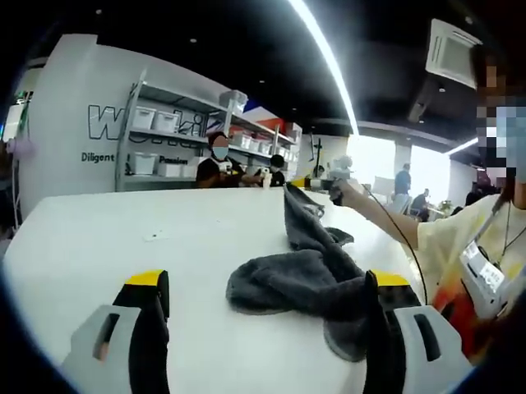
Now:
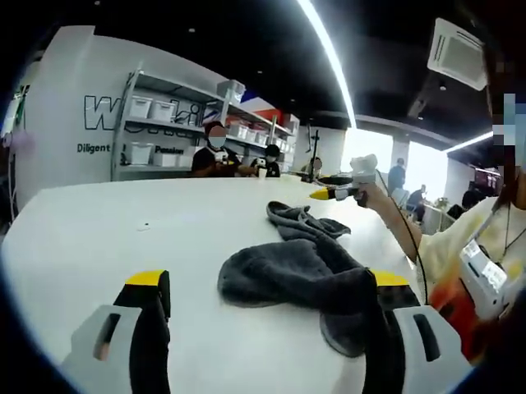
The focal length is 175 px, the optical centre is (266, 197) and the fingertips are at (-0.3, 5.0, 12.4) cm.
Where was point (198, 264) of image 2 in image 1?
[206, 274]
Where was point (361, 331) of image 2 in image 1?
[363, 337]
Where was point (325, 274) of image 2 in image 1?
[330, 283]
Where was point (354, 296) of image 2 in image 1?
[357, 303]
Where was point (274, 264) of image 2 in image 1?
[279, 275]
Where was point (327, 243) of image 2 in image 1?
[334, 252]
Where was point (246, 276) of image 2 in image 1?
[253, 285]
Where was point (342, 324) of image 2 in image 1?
[345, 331]
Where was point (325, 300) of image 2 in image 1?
[329, 308]
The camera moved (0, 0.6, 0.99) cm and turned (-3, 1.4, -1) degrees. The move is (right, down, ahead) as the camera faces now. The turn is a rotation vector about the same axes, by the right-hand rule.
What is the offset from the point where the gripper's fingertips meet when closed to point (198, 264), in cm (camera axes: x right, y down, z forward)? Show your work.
Same point in image 1: (206, 274)
Lens distortion: too large to triangulate
Depth by eye ≈ 25.7 cm
Right of the camera ≈ -11.1 cm
Down from the camera ≈ 11.2 cm
Offset = (right, down, depth) - fingertips = (-11.1, 11.2, 25.7) - (-0.3, 5.0, 12.4) = (-10.8, 6.2, 13.3) cm
Between the fingers? no
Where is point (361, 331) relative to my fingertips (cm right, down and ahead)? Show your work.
Same point in image 1: (363, 337)
Lens distortion: too large to triangulate
Depth by eye ≈ 12.7 cm
Right of the camera ≈ 10.6 cm
Down from the camera ≈ 14.9 cm
Offset = (right, down, depth) - fingertips = (10.6, 14.9, 12.7) - (-0.3, 5.0, 12.4) = (10.9, 9.9, 0.3) cm
Between the fingers? no
